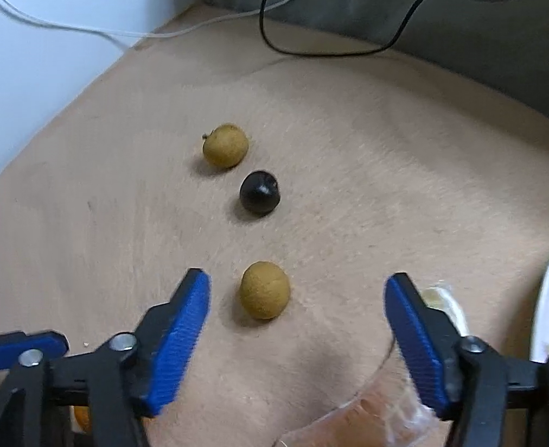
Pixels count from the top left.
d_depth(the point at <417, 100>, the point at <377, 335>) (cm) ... 6.8
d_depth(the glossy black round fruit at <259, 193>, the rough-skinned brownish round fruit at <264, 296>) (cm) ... 3.5
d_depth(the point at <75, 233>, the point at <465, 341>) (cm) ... 14.4
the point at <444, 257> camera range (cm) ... 15.7
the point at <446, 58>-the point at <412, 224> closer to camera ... point at <412, 224>
